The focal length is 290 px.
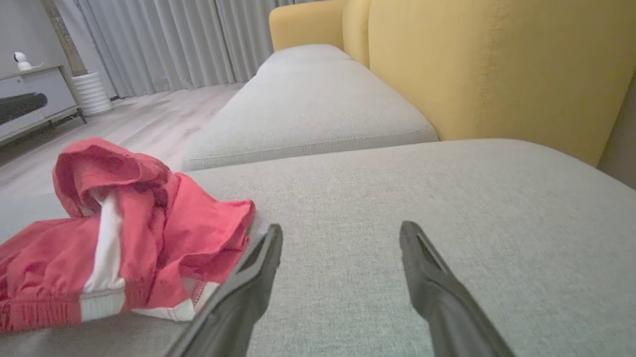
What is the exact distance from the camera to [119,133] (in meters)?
2.240

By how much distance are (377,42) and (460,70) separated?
0.819 m

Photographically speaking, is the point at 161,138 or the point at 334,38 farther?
the point at 334,38

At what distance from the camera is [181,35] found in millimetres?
3431

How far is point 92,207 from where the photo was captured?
22.1cm

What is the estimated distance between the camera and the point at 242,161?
0.591 metres

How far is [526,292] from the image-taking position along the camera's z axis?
17.3cm

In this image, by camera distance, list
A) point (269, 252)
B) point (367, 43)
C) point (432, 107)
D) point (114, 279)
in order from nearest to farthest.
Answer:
1. point (269, 252)
2. point (114, 279)
3. point (432, 107)
4. point (367, 43)

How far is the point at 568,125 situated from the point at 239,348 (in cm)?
66.1

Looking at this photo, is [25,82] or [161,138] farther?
[25,82]

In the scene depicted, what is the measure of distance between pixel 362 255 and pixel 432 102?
21.55 inches

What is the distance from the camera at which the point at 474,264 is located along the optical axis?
198mm

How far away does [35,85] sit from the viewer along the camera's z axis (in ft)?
7.392

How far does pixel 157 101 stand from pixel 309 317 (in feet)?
11.485

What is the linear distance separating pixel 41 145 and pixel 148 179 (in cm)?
276.9

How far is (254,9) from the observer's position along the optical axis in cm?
331.7

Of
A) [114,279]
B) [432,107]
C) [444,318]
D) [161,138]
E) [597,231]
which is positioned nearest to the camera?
[444,318]

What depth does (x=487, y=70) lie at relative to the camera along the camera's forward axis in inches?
19.31

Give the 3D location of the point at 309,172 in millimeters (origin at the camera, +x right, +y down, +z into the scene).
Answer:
(-10, -7, 365)

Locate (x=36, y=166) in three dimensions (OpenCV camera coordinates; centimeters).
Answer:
(-171.4, -7.5, 183.4)

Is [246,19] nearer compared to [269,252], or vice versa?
[269,252]

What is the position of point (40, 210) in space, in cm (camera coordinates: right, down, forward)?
(-34.4, 3.9, 36.7)

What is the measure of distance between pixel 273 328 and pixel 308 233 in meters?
0.088
